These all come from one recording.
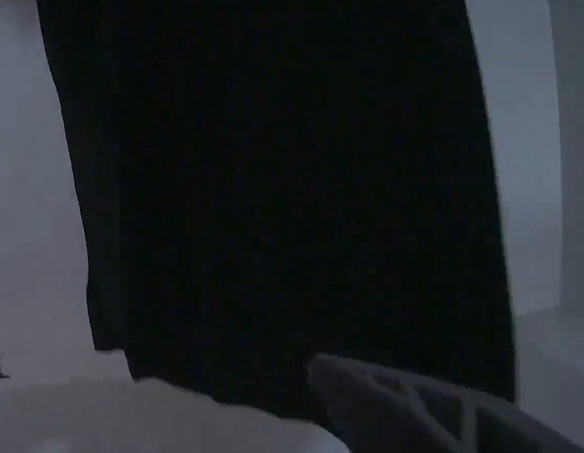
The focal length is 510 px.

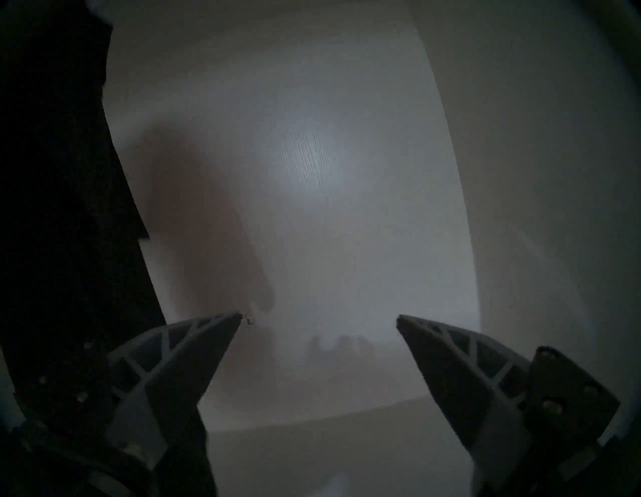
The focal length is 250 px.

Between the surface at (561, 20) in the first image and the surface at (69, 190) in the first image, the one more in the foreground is the surface at (69, 190) in the first image.
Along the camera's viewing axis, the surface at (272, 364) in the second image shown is 53 cm out.
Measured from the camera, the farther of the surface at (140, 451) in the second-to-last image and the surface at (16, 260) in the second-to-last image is the surface at (16, 260) in the second-to-last image.
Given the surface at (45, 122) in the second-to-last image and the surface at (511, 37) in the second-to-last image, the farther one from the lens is the surface at (511, 37) in the second-to-last image.
